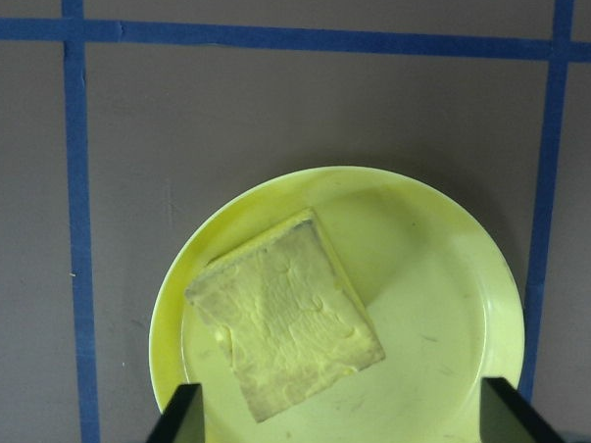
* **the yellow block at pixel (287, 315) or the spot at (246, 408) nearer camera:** the yellow block at pixel (287, 315)
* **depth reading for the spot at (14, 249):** 22.8 cm
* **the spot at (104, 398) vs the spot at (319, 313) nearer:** the spot at (319, 313)
